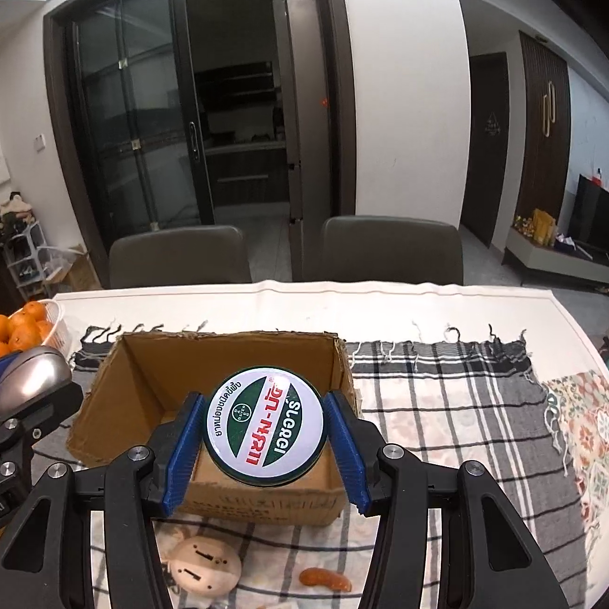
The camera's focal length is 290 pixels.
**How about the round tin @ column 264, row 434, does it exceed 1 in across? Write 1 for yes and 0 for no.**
1

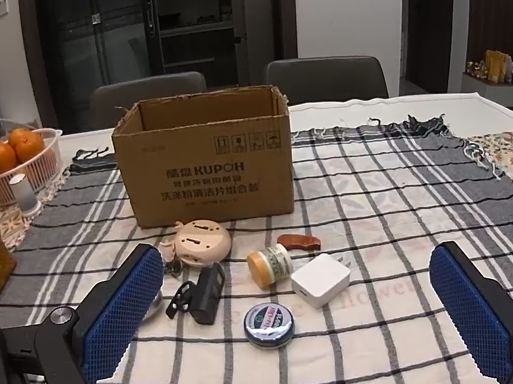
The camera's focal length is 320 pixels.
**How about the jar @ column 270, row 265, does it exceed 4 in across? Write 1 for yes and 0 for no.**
0

